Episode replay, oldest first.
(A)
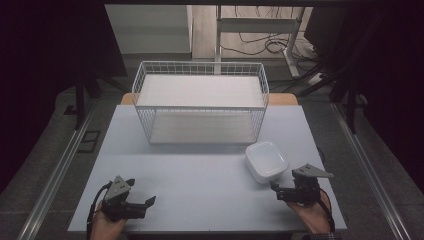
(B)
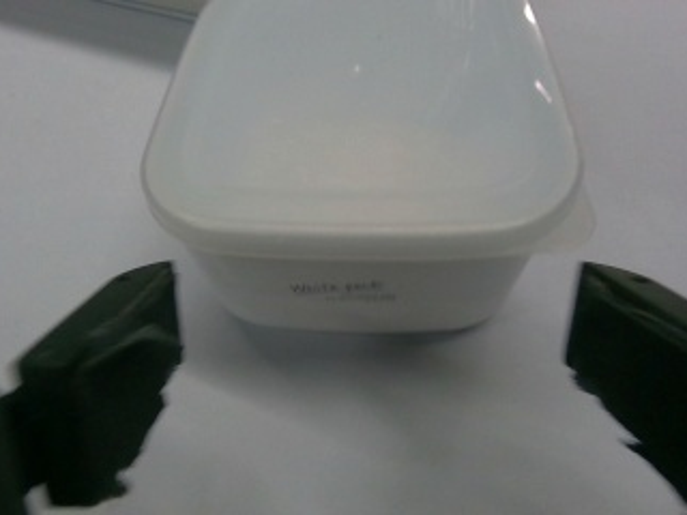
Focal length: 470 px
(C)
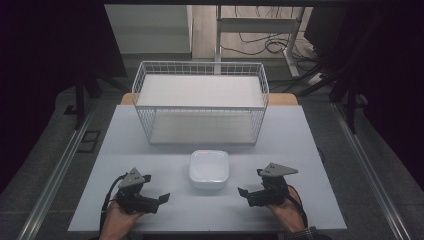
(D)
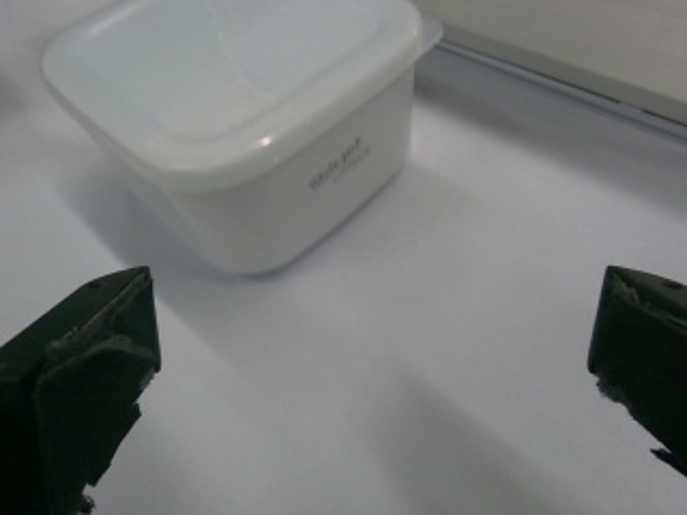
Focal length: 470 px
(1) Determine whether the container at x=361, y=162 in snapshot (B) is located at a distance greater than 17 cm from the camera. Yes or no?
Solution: no
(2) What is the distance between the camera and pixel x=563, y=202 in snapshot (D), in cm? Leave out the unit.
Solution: 19.2
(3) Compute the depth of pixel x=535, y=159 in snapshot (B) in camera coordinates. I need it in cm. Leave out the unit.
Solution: 11.8
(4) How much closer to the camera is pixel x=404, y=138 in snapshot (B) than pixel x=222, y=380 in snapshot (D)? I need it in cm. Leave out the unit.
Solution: 4.0
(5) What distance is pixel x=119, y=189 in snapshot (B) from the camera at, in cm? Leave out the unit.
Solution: 20.8
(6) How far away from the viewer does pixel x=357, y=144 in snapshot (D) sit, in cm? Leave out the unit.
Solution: 17.0
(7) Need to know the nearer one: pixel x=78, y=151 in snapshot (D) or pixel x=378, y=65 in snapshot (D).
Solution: pixel x=378, y=65 in snapshot (D)
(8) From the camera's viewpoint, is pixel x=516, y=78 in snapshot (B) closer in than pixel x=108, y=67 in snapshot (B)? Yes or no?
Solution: yes
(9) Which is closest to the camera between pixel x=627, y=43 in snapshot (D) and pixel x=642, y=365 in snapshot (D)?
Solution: pixel x=642, y=365 in snapshot (D)
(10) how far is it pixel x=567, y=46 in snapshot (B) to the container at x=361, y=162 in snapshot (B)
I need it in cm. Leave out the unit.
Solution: 19.5
